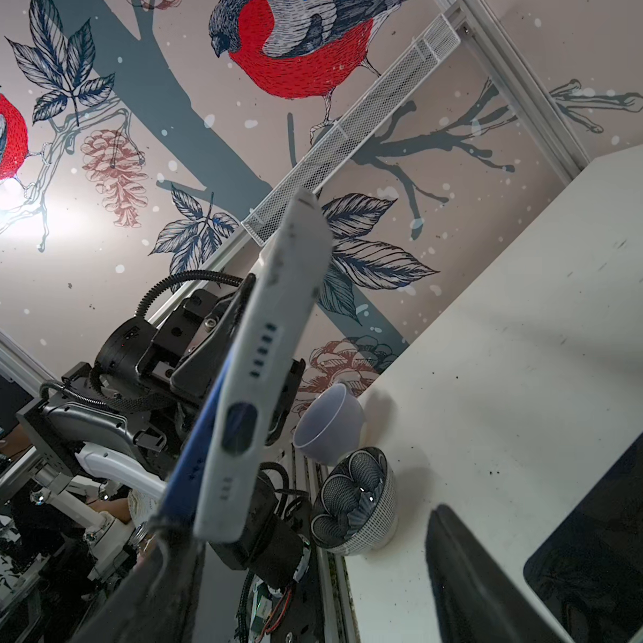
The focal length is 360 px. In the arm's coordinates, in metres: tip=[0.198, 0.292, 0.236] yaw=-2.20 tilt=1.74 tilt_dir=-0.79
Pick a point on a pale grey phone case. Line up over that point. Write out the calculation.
Pale grey phone case: pixel (267, 356)
Spot straight below the gripper: below the image
Gap right in the image ≈ 0.026 m
Gap up in the image ≈ -0.016 m (measured in the arm's xy plane; from this camera angle, the point appears above the landing spot)
Image right, in the arm's axes = (cos(yaw), sin(yaw)) = (cos(-2.20), sin(-2.20)) = (-0.589, -0.808)
Image up, in the arm's axes = (-sin(yaw), cos(yaw)) = (0.808, -0.589)
Move = gap right · image right + gap up · image up = 0.026 · (-0.589, -0.808) + (-0.016) · (0.808, -0.589) = (-0.028, -0.012) m
Target = tip + move = (0.198, 0.292) + (-0.028, -0.012) = (0.170, 0.280) m
Length of the move = √((-0.028)² + (-0.012)²) = 0.030 m
Lined up already (within 0.02 m)? 0.030 ≥ 0.02, so no
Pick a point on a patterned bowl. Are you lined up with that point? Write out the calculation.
Patterned bowl: pixel (356, 500)
Spot straight below the gripper: below the image
Gap right in the image ≈ -0.116 m
Gap up in the image ≈ 0.300 m
Image right, in the arm's axes = (cos(yaw), sin(yaw)) = (cos(-2.20), sin(-2.20)) = (-0.589, -0.808)
Image up, in the arm's axes = (-sin(yaw), cos(yaw)) = (0.808, -0.589)
Move = gap right · image right + gap up · image up = -0.116 · (-0.589, -0.808) + 0.300 · (0.808, -0.589) = (0.311, -0.083) m
Target = tip + move = (0.198, 0.292) + (0.311, -0.083) = (0.509, 0.209) m
Length of the move = √(0.311² + (-0.083)²) = 0.322 m
Lined up (within 0.02 m)? 0.322 ≥ 0.02, so no
